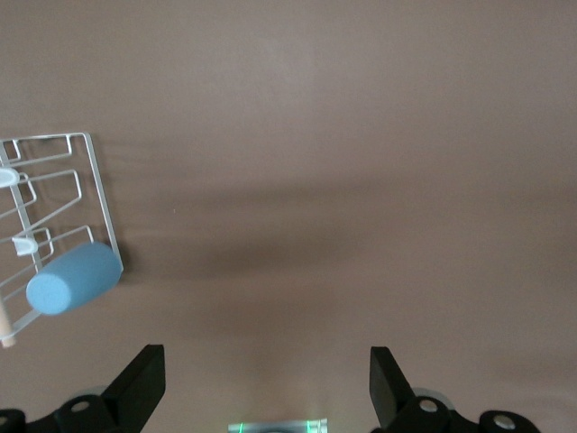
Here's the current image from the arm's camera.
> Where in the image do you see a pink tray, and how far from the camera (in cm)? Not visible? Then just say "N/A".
N/A
